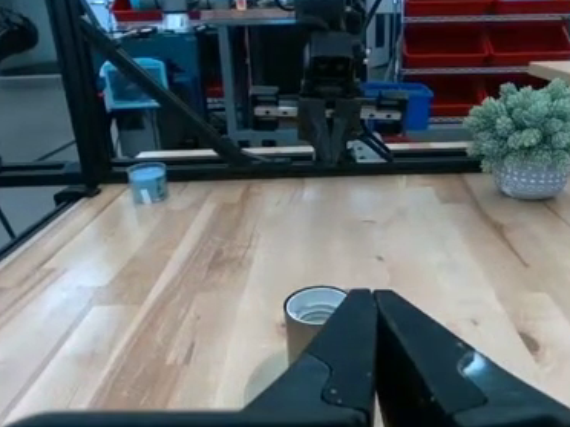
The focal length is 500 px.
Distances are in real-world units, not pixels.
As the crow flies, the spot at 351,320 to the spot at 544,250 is 46.5 cm.
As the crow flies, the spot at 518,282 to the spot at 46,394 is 38.3 cm.
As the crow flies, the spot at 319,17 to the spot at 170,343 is 38.0 cm.
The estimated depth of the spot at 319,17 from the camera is 55.4 cm.
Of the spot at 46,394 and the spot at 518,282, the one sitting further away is the spot at 518,282.
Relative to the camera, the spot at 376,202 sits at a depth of 62.3 cm.
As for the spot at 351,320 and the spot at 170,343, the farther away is the spot at 170,343.
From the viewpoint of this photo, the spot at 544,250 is 47.8 cm away.
